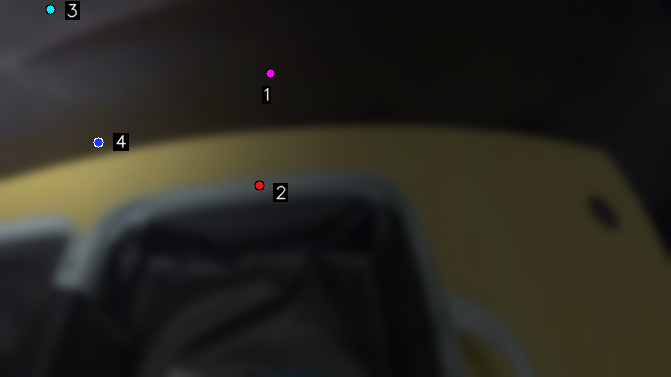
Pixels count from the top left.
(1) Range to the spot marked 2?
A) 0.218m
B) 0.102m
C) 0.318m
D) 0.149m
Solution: C
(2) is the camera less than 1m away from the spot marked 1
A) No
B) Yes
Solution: B
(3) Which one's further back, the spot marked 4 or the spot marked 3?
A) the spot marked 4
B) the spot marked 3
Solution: A
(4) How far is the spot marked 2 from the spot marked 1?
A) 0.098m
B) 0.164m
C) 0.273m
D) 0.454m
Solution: C
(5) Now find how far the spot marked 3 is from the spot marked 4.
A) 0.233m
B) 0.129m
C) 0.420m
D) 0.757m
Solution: A
